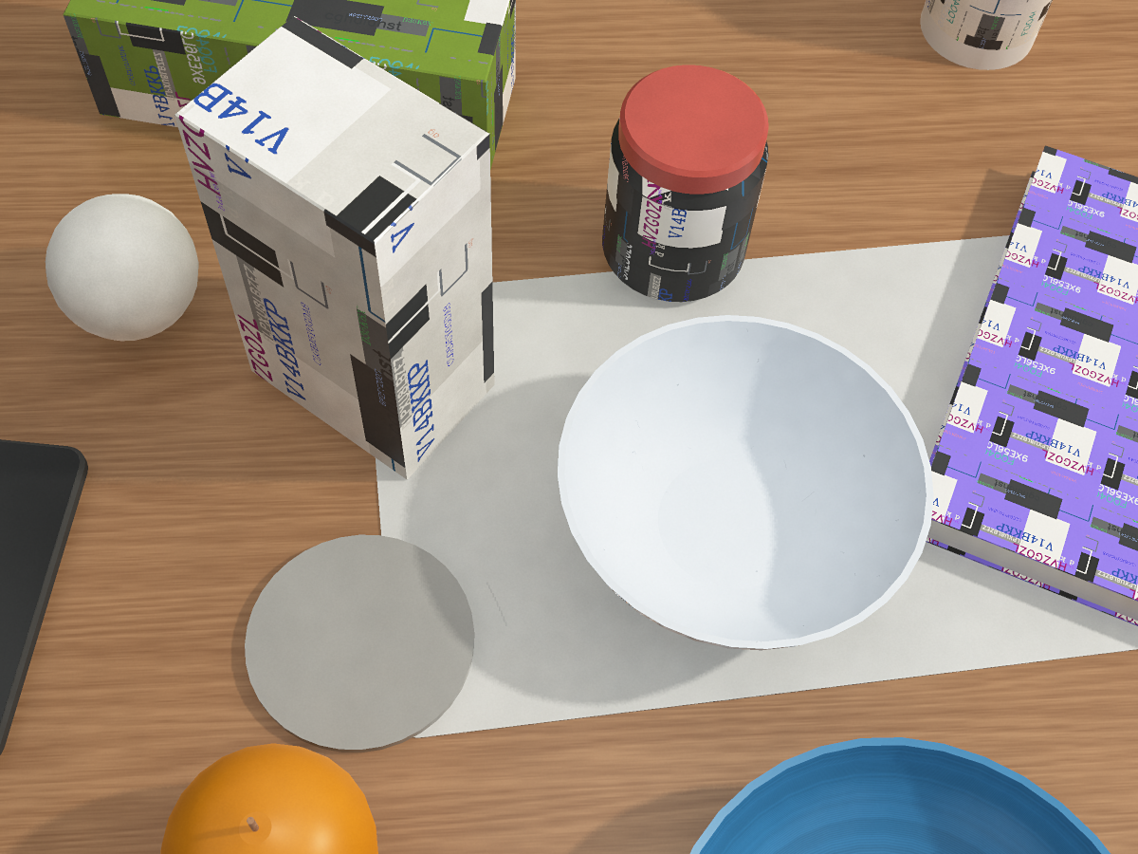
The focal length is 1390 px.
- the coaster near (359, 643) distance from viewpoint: 57.9 centimetres
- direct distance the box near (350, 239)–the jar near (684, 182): 17.6 centimetres
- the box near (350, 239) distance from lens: 48.2 centimetres
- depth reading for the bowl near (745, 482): 62.4 centimetres
